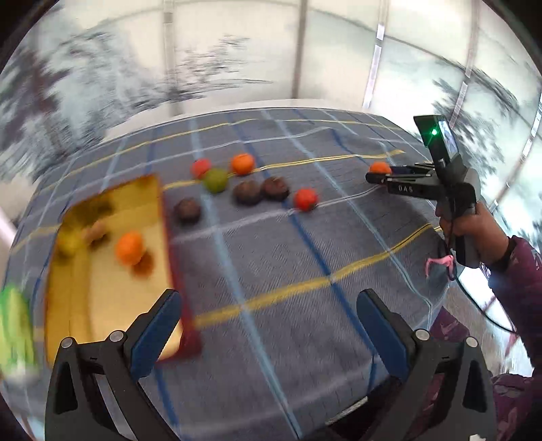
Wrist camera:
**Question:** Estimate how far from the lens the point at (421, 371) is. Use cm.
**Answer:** Looking through the camera, the point at (421, 371) is about 4.2 cm away.

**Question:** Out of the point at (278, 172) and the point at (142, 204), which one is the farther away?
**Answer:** From the camera's viewpoint, the farther of the point at (278, 172) and the point at (142, 204) is the point at (278, 172).

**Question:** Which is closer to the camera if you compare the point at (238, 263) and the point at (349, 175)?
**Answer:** From the camera's viewpoint, the closer of the point at (238, 263) and the point at (349, 175) is the point at (238, 263).

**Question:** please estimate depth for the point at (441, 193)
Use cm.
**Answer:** In this image, the depth of the point at (441, 193) is roughly 17.7 cm.

